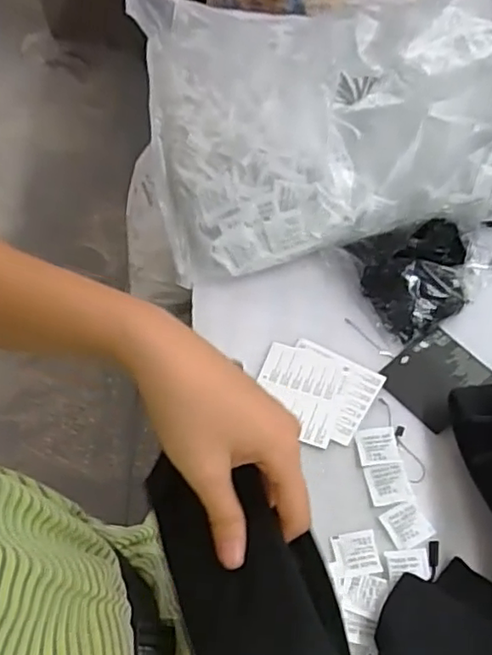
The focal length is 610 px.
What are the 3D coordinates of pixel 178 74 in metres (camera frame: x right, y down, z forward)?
(-0.070, -0.262, 0.791)

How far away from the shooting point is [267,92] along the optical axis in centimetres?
74.1

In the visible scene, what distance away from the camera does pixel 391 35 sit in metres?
0.83

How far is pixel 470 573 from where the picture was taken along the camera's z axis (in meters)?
0.50

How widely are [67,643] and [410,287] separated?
50.3cm

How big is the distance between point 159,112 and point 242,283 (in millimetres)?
227

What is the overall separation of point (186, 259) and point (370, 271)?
194 millimetres

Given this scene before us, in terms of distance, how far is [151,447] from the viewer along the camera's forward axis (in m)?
1.38

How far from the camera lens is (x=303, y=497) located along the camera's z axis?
0.31 m

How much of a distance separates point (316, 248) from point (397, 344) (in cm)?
13.5

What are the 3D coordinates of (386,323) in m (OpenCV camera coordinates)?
(0.149, 0.002, 0.658)

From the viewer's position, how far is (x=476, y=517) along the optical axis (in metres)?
0.53

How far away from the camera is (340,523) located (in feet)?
1.75

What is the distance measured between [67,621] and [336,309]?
47.1 centimetres

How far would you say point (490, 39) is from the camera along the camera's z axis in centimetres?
83.7

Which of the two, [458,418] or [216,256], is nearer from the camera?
[458,418]

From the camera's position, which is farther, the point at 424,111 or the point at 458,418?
the point at 424,111

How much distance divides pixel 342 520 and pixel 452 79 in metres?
0.53

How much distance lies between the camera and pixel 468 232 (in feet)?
2.31

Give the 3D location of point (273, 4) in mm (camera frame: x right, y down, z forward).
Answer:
(46, -421, 1002)
